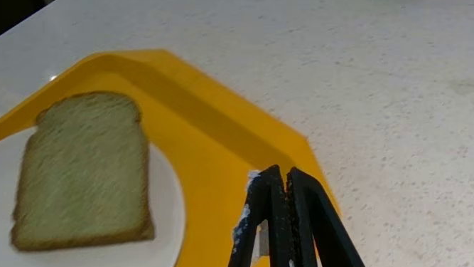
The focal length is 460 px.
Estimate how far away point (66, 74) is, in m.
0.44
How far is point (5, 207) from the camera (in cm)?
38.3
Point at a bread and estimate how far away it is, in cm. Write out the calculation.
Location: (81, 207)
Opposite edges: (20, 174), (148, 166)
Span in pixels = √((148 - 20)² + (174 - 166)²) = 128 px
Actual span ≈ 10.6 cm
Depth = focal length · actual span / span in pixels = 460 · 10.6 / 128 = 38.1 cm
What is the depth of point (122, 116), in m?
0.39
